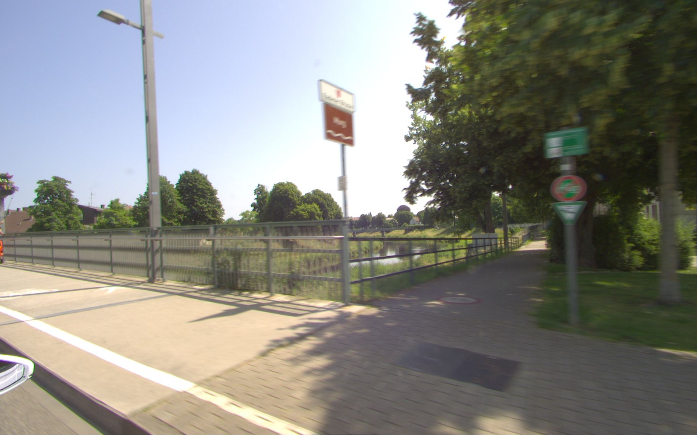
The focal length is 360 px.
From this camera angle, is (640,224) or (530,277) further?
(640,224)

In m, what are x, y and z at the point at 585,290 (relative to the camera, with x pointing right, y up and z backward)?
(4.61, -1.25, -6.95)

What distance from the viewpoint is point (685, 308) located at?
534 cm

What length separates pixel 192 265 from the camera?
7.85 m

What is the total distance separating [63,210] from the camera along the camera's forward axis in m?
60.5

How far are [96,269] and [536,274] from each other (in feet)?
42.9

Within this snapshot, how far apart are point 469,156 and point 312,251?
34.2 feet

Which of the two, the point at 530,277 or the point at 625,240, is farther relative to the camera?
the point at 625,240

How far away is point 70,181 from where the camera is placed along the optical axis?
6251 cm

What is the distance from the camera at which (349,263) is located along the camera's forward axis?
5454mm

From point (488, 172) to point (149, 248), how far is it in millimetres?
11188

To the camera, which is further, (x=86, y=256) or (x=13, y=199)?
(x=13, y=199)

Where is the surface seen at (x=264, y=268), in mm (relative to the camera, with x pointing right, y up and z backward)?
(-1540, -780, -6466)

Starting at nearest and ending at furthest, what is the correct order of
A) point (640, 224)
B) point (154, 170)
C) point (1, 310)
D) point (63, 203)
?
point (1, 310), point (154, 170), point (640, 224), point (63, 203)

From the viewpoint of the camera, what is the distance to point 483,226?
116 ft

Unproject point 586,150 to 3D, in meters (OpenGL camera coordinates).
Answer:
(2.75, 0.82, -4.13)

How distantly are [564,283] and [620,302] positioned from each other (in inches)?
90.0

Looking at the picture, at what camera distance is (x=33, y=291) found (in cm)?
812

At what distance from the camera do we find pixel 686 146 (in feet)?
21.4

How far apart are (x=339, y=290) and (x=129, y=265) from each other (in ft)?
98.3

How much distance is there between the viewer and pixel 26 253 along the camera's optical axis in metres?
15.1

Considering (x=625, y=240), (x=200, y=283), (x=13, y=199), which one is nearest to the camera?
(x=200, y=283)

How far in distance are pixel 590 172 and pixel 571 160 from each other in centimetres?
810
